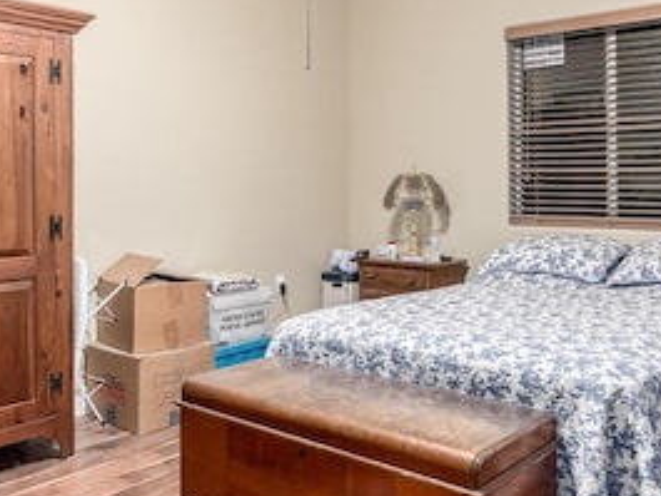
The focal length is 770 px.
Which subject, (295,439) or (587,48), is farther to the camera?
(587,48)

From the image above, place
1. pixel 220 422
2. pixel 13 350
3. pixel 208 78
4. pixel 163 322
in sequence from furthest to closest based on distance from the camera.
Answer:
1. pixel 208 78
2. pixel 163 322
3. pixel 13 350
4. pixel 220 422

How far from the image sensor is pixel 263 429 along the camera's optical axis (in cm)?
234

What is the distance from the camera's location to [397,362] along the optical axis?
2.56 metres

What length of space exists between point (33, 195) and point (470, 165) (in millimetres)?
2692

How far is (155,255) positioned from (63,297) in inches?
38.0

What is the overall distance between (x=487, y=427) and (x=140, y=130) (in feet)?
8.78

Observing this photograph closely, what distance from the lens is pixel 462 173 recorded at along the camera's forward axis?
4846 mm

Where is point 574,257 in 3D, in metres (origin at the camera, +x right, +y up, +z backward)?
(1.22, -0.04, -3.87)

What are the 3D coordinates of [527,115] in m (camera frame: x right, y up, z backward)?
(1.18, 0.80, -4.56)

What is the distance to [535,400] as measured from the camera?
2.25 meters

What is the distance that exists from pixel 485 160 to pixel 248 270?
63.1 inches

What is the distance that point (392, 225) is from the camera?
518 cm

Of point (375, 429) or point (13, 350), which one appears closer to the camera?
point (375, 429)

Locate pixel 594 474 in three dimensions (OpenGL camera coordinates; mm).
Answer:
(691, -586, -2066)

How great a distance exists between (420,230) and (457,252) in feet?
1.00

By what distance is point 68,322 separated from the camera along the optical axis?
3.28 metres

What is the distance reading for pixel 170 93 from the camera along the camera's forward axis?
4.18 meters

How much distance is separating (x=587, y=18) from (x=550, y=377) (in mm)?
2709

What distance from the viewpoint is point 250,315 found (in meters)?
4.20

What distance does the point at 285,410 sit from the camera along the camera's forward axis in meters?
2.28

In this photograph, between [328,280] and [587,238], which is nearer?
[587,238]

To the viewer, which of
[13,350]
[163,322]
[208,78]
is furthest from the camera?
[208,78]
